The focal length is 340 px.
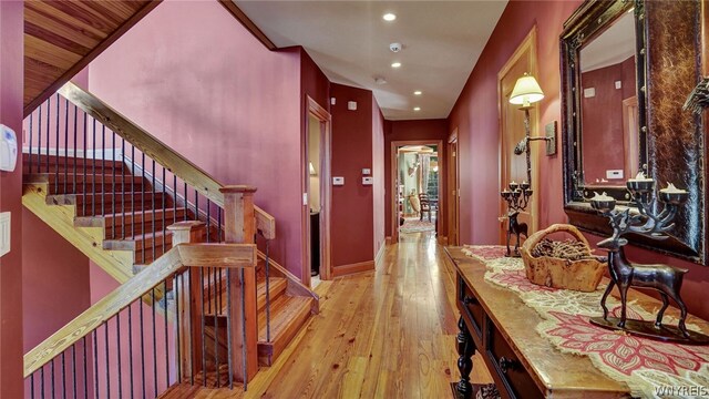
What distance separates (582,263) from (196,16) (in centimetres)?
414

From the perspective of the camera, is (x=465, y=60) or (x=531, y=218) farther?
(x=465, y=60)

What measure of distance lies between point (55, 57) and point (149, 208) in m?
1.74

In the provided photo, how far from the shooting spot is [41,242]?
354cm

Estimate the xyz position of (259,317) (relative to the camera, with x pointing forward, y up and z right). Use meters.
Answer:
(2.74, -0.95, -0.76)

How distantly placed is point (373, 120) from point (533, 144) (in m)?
3.55

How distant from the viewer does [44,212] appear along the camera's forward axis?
274 centimetres

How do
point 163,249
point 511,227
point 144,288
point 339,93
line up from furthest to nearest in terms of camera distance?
point 339,93
point 163,249
point 144,288
point 511,227

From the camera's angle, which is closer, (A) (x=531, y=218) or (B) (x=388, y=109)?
(A) (x=531, y=218)

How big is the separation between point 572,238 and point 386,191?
5685mm

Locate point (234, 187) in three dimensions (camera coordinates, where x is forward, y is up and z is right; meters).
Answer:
(2.12, 0.07, -0.75)

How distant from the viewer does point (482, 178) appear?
3.82 m

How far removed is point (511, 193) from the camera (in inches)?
69.0

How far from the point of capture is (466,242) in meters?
4.83

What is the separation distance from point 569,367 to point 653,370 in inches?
5.4

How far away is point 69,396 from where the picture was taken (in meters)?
3.66

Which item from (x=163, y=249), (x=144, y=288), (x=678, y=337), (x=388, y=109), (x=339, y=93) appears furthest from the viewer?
(x=388, y=109)

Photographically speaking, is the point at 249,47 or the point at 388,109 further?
the point at 388,109

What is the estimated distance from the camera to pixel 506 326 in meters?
0.82

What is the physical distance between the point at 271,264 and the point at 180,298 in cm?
129

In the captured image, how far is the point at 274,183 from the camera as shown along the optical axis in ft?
11.6

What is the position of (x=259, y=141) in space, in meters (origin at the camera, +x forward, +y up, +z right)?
(3.54, 0.60, -0.98)

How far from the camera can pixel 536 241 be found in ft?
4.05
